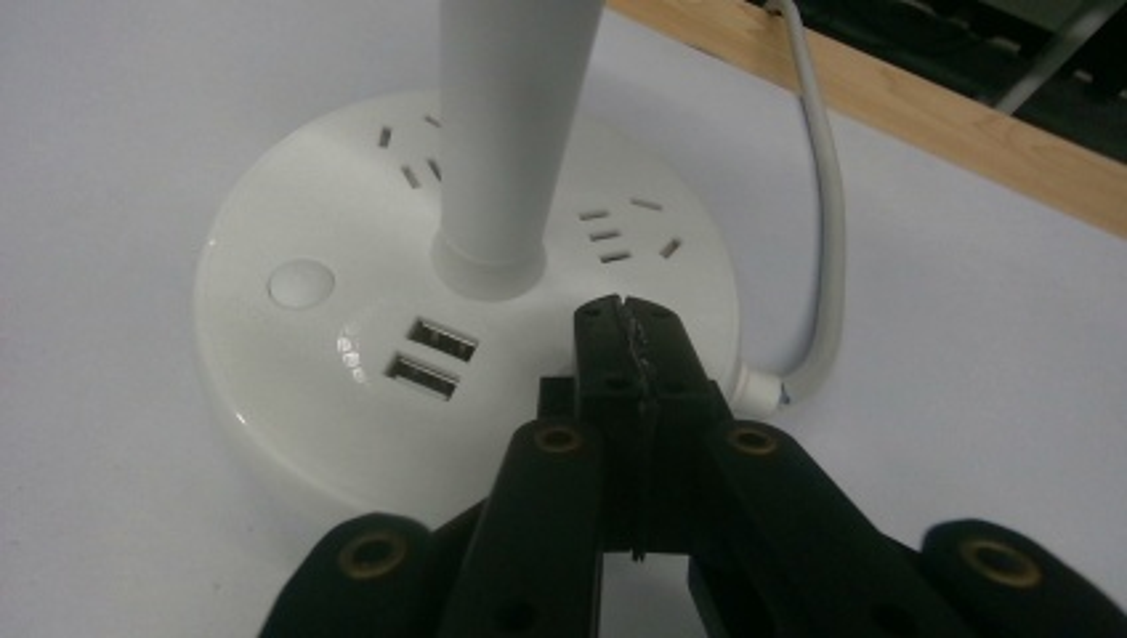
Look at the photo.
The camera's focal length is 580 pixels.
Q: How far is the slim stem near (514, 131) from the round button near (299, 283)?
A. 6.1 cm
B. 12.0 cm
A: A
Q: Which has the larger distance to the camera, the slim stem or the round button?
A. the slim stem
B. the round button
A: B
Q: How wide should I open the fingers to get around the round button?
A. 2.6 cm
B. 5.5 cm
C. 11.6 cm
D. 1.2 cm
A: D
